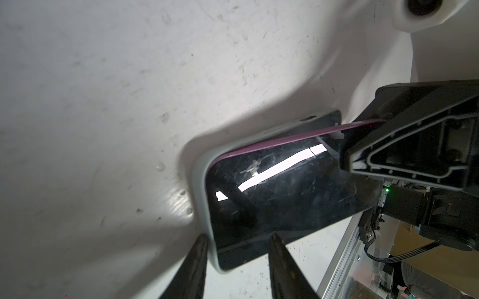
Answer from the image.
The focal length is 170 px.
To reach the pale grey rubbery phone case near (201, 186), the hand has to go left.
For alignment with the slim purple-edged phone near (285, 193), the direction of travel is right.
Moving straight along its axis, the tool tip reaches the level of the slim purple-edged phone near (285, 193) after 0.027 meters.
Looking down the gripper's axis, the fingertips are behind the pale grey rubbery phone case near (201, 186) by 0.007 meters.
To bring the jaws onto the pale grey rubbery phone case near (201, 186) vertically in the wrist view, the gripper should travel 0.032 meters up.
